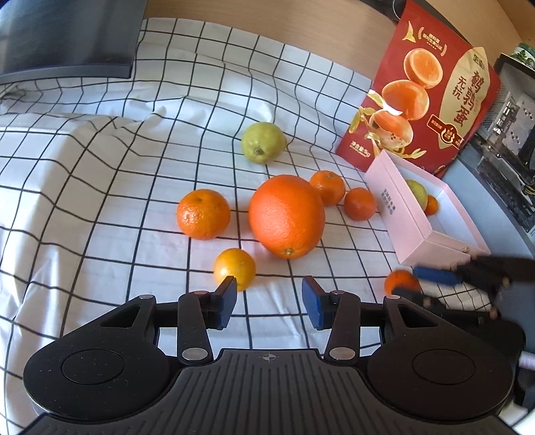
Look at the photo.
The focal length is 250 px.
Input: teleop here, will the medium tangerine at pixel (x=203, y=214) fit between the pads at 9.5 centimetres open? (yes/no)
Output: yes
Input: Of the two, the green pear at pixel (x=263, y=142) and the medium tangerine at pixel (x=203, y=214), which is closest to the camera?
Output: The medium tangerine sits closer.
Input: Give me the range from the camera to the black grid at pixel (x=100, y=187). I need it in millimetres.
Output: I'd say 218 millimetres.
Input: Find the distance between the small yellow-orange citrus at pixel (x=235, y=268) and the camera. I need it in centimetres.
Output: 18.5 centimetres, roughly.
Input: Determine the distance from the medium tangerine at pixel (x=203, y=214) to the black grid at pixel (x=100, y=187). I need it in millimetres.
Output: Close to 126 millimetres.
